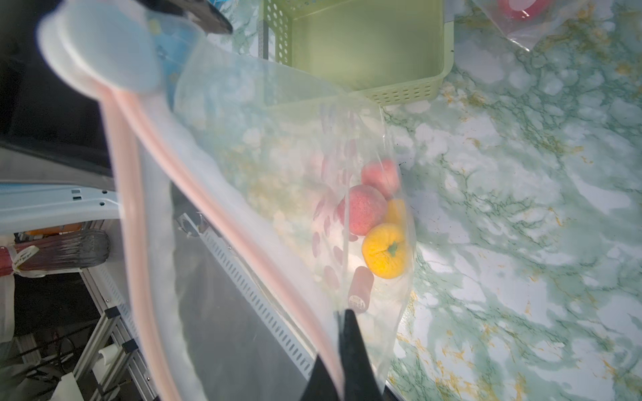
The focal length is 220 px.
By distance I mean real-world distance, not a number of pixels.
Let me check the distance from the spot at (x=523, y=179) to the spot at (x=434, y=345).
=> About 266 mm
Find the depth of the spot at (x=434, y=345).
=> About 352 mm
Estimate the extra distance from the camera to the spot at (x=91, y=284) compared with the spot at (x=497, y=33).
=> About 348 mm
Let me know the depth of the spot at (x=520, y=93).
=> About 320 mm
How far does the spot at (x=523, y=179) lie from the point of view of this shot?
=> About 317 mm
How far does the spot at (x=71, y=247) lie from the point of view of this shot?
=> About 631 mm
